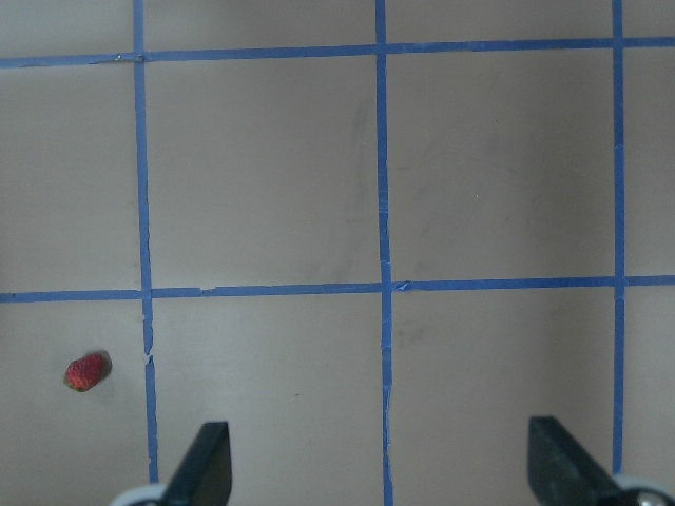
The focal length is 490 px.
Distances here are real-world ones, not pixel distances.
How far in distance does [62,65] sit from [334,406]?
438 millimetres

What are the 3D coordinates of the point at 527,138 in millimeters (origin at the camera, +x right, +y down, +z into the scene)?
(188, -116, 488)

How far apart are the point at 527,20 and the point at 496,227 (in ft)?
0.68

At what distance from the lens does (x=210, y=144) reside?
489mm

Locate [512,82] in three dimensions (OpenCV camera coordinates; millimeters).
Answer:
(171, -171, 485)

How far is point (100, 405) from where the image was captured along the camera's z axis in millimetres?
501

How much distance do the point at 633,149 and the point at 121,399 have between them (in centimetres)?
57.5

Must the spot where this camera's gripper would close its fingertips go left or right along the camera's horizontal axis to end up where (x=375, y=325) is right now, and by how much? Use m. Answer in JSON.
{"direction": "right", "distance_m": 0.025}

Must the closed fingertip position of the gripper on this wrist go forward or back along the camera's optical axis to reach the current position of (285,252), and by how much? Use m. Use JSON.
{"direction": "forward", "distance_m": 0.334}

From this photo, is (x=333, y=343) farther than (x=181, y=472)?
Yes

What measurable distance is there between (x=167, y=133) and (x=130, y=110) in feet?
0.14

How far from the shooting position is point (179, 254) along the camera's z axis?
1.622ft

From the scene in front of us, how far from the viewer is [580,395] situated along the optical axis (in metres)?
0.50

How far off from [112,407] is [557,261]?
1.565ft

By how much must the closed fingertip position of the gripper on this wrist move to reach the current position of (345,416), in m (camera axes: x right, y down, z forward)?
(-0.006, 0.109, 0.342)

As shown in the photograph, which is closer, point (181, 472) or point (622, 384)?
point (181, 472)

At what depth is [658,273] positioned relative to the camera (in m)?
0.49

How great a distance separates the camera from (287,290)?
496mm

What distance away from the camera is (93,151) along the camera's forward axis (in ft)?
1.61

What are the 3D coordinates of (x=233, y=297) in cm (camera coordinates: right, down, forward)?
(-10.7, 4.4, 49.6)

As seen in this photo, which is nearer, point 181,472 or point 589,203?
point 181,472

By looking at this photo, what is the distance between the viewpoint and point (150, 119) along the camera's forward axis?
1.602 ft

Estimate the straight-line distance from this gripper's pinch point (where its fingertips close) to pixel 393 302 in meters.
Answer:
0.34

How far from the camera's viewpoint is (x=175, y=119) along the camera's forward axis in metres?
0.49

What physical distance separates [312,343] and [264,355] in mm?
51
